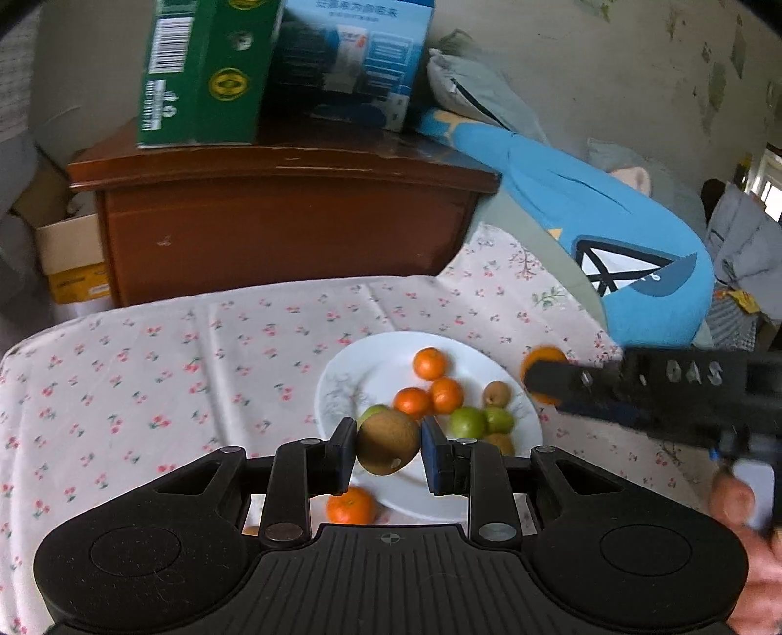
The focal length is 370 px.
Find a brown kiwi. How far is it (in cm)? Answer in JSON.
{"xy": [389, 437], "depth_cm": 13.7}
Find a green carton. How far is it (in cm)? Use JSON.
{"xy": [210, 49], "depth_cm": 20.2}
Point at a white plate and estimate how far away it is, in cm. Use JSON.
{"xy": [365, 375], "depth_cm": 32.7}
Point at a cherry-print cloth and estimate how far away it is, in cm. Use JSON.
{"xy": [112, 400], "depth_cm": 23.7}
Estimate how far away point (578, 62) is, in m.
0.717
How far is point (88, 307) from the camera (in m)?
0.400
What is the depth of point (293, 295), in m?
0.397
